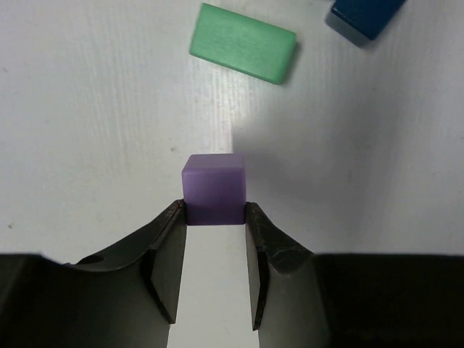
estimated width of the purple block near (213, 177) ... 3.0 cm
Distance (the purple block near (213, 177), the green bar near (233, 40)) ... 8.8 cm
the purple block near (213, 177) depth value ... 13.3 cm
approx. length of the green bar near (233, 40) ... 5.9 cm
